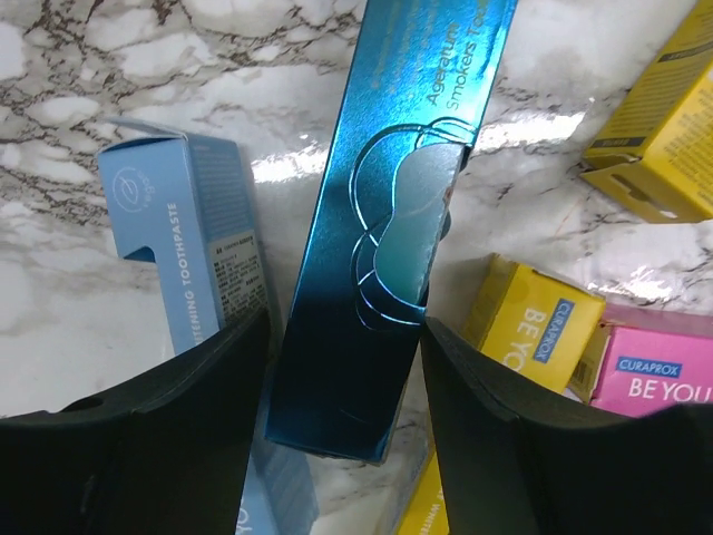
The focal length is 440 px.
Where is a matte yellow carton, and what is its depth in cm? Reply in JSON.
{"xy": [650, 156], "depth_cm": 13.8}
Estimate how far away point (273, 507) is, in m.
0.153
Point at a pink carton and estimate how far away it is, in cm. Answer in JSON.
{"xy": [647, 359], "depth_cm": 14.6}
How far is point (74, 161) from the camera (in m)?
0.167
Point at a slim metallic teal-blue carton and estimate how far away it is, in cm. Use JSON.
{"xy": [427, 56], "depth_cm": 12.0}
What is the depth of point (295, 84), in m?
0.164
